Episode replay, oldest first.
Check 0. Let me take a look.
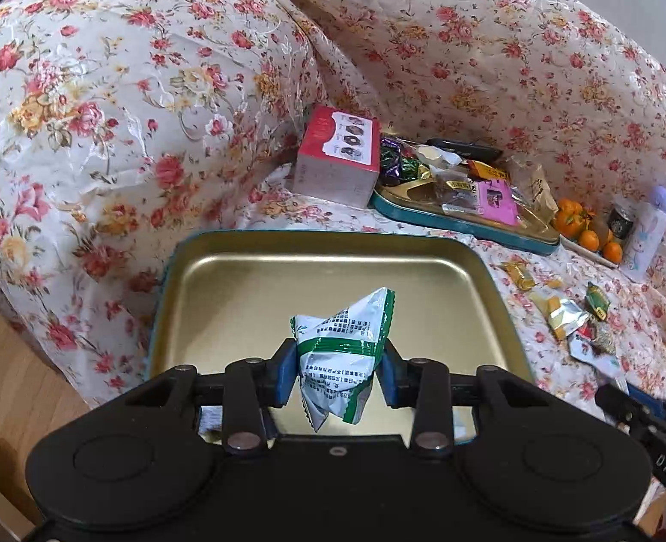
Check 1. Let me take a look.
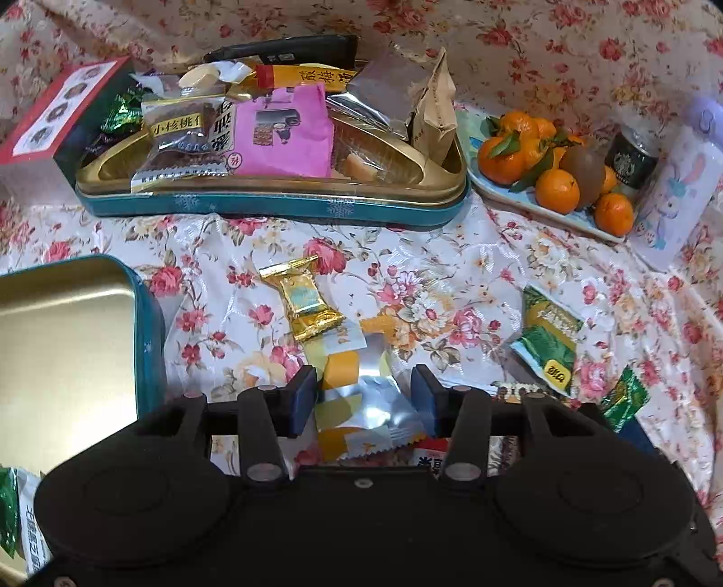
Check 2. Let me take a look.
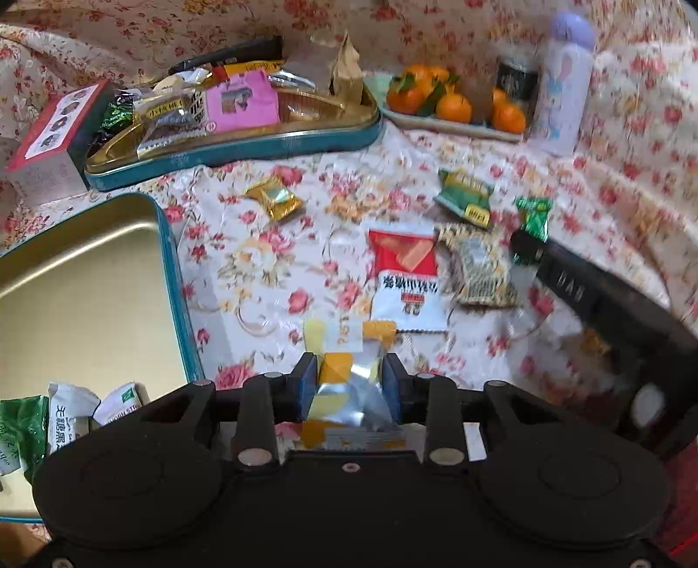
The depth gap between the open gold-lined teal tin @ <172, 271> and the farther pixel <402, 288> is 2.8 centimeters.
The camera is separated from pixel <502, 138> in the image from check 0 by 46.8 centimeters.
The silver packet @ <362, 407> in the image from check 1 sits 13.7 centimeters from the camera.
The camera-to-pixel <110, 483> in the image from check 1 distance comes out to 4.4 centimeters.
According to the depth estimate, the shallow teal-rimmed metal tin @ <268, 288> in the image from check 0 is 29.7 centimeters from the camera.
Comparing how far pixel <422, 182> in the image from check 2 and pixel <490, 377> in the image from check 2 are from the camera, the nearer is pixel <490, 377> in the image from check 2.
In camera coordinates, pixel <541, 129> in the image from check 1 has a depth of 28.6 centimeters.
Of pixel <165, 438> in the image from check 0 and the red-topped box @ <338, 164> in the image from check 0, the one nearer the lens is pixel <165, 438> in the image from check 0.
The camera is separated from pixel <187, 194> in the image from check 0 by 23.7 centimeters.
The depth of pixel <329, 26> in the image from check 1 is 24.8 centimeters.
